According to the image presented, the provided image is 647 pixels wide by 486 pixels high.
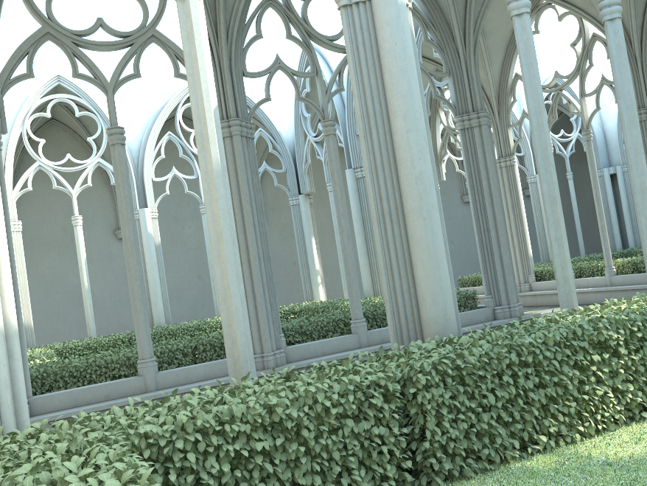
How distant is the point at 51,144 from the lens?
2086 cm

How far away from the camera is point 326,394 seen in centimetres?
401

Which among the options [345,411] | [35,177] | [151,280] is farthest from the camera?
[35,177]

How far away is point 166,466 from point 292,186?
52.3 ft

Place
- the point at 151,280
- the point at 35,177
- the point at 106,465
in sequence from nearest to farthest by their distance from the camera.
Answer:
1. the point at 106,465
2. the point at 151,280
3. the point at 35,177

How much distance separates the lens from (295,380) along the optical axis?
14.4 ft

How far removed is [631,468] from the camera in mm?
4018

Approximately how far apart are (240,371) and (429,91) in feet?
30.7

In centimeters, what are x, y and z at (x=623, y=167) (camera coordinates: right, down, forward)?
(1126, -285, 2429)

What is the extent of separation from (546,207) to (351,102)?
393 inches

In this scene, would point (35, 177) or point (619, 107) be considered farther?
point (35, 177)

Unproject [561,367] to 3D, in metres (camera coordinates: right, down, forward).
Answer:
(1.78, 0.93, 4.85)

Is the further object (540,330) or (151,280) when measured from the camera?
(151,280)

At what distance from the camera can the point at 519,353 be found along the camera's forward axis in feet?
15.6

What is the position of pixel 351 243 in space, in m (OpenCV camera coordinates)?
(0.45, 0.00, 10.56)

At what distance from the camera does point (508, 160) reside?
58.1 ft

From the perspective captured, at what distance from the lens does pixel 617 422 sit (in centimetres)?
491

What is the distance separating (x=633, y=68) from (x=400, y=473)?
40.8ft

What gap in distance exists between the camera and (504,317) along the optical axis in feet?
37.5

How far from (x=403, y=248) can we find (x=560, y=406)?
174 centimetres

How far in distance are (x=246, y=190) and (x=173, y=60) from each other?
223cm

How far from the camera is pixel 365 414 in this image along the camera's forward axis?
413 centimetres

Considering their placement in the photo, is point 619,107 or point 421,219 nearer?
point 421,219
